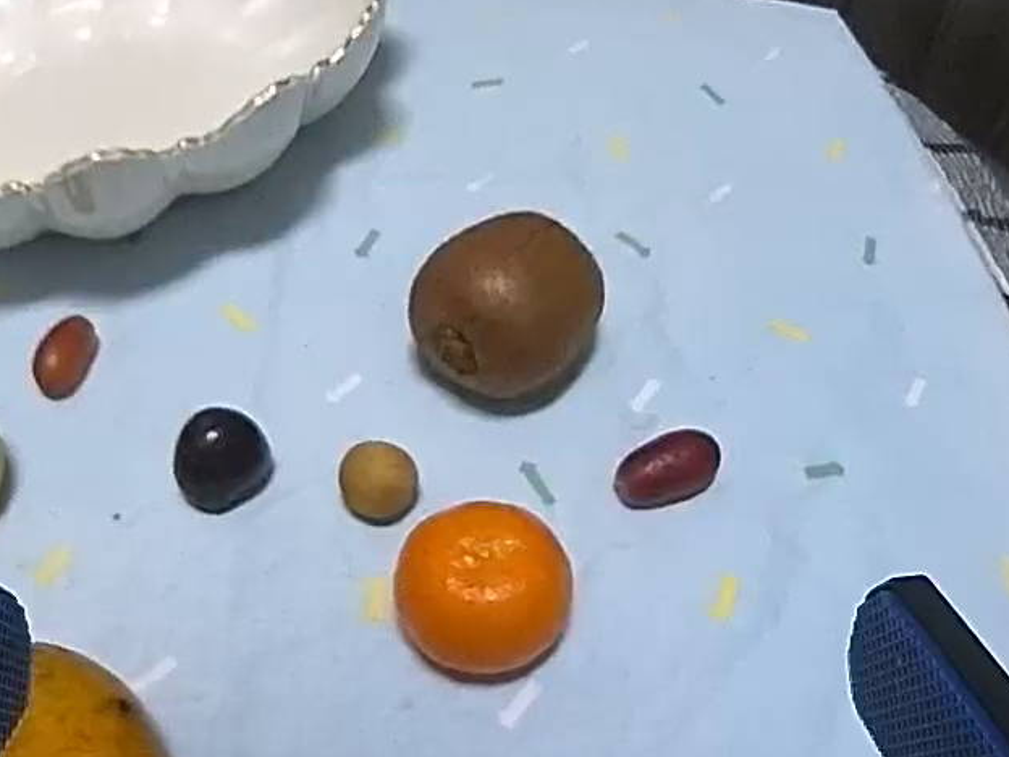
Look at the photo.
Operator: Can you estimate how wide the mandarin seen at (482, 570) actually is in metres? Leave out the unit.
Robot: 0.043
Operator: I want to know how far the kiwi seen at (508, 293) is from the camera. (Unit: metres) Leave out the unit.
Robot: 0.288
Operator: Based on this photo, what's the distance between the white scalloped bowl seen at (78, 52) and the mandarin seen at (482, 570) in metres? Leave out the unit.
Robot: 0.342
